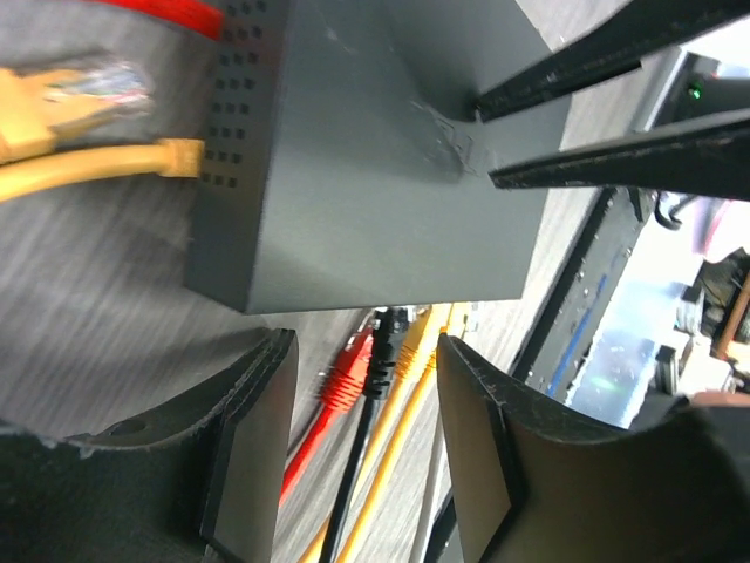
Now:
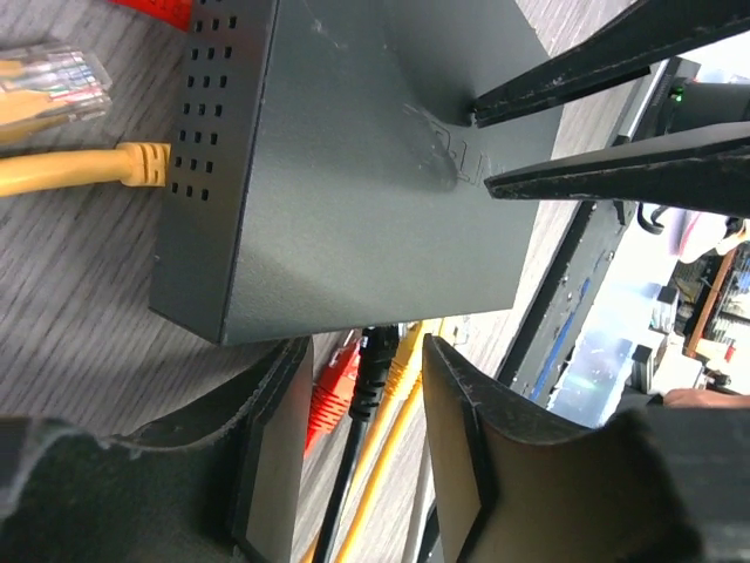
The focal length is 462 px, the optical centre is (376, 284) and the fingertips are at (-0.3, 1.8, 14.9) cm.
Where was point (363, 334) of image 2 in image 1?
[375, 317]
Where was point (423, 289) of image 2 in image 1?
[431, 274]
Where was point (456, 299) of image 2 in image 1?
[464, 286]
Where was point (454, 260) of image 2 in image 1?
[460, 248]
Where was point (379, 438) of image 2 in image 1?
[391, 419]
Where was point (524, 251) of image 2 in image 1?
[531, 242]
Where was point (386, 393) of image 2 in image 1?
[397, 375]
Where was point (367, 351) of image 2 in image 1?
[378, 333]
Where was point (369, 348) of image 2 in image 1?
[381, 331]
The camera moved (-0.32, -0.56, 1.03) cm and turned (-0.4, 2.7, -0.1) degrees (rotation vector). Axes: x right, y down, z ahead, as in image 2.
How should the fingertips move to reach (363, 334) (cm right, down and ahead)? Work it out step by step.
Match in image 1: (375, 317)
Lens distortion: small
Corrected for the turn = (375, 317) rotated by (0.4, -2.7, 0.1) degrees = (353, 314)
Shift in y = 314 - 334 = -20 px
Pixels from centre = 314 - 284 = 30 px
Depth = (focal length * move down - pixels from centre * move ahead) / shift = (462 * (-0.56) - 30 * 1.03) / (-20) = (-258.72 - 30.9) / (-20) = -289.62 / (-20) = 14.5 cm
Right of the camera = (x - centre x) * depth / focal length = (363 - 376) * 14.5 / 462 = -0.4 cm
Down from the camera = (y - centre y) * depth / focal length = (334 - 284) * 14.5 / 462 = 1.6 cm
Offset = (right, down, depth) - fingertips = (-0.4, 1.6, 14.5) - (-0.3, 1.8, 14.9) = (-0.1, -0.2, -0.4) cm
Between the fingers? yes
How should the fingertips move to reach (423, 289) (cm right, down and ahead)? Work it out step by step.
Match in image 1: (431, 274)
Lens distortion: small
Corrected for the turn = (431, 274) rotated by (0.4, -2.7, 0.1) degrees = (409, 271)
Shift in y = 271 - 289 = -18 px
Pixels from centre = 271 - 284 = -13 px
Depth = (focal length * move down - pixels from centre * move ahead) / shift = (462 * (-0.56) - (-13) * 1.03) / (-18) = (-258.72 - (-13.39)) / (-18) = -245.33 / (-18) = 13.6 cm
Right of the camera = (x - centre x) * depth / focal length = (423 - 376) * 13.6 / 462 = 1.4 cm
Down from the camera = (y - centre y) * depth / focal length = (289 - 284) * 13.6 / 462 = 0.1 cm
Offset = (right, down, depth) - fingertips = (1.4, 0.1, 13.6) - (-0.3, 1.8, 14.9) = (1.7, -1.7, -1.3) cm
Between the fingers? no
